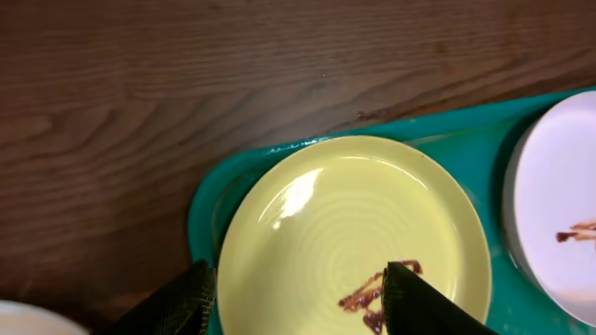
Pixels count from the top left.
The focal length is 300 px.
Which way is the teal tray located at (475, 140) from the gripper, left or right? Going by the photo, right.
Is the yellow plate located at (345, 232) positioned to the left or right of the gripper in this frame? Easy: right.
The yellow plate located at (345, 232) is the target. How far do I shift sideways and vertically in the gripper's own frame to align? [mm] Shift 33 mm to the right and 62 mm down.
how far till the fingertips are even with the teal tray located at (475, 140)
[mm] I'd say 155 mm.
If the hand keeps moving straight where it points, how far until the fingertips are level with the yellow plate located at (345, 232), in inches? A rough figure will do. 4 in or so.
